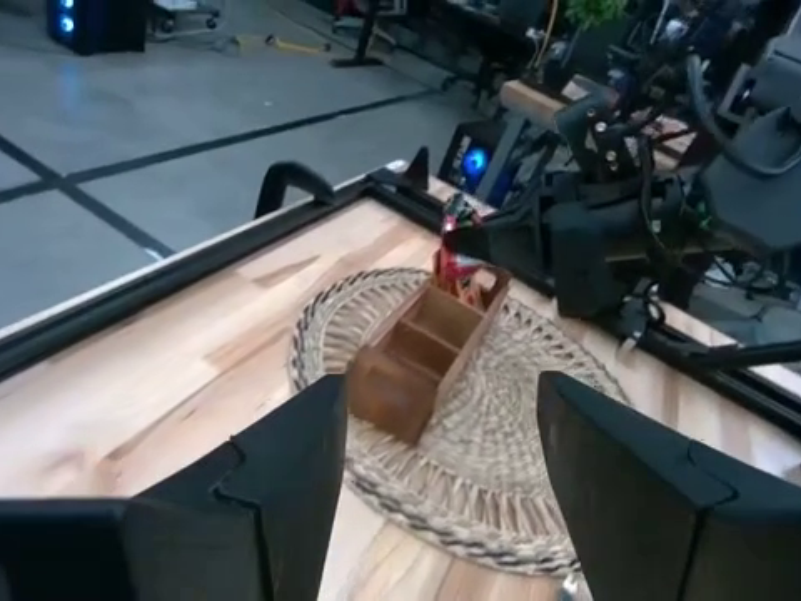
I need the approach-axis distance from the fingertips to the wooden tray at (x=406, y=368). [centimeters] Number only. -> 29.3
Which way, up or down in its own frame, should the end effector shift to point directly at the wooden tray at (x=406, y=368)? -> down
